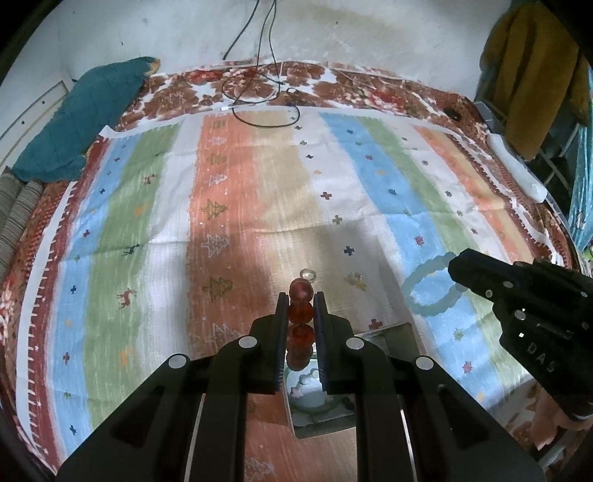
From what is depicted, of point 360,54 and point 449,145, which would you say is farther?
point 360,54

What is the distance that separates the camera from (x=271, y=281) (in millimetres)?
291

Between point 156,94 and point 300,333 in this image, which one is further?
point 156,94

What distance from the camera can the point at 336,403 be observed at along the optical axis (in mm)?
212

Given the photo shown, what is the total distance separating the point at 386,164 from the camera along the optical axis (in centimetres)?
47.2

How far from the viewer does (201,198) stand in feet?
1.148

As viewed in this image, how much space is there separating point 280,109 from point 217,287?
522 millimetres

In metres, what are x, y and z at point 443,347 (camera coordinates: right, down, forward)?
(0.205, 0.147, 0.255)

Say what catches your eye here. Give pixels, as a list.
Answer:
- teal pillow (81, 118)
- red bead bracelet (301, 311)
- open metal jewelry box (322, 397)

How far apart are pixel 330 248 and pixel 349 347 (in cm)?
25.8

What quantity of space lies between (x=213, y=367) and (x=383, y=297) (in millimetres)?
274

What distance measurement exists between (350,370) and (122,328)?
0.299m

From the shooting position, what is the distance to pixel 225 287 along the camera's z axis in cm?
27.4

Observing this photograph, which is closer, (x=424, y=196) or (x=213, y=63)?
(x=424, y=196)

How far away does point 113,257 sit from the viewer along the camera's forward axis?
26.7 cm

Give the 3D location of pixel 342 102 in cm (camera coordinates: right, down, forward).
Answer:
(13.9, -47.4, 64.3)

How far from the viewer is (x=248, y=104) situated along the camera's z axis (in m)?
0.558

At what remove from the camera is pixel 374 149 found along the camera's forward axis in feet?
1.659
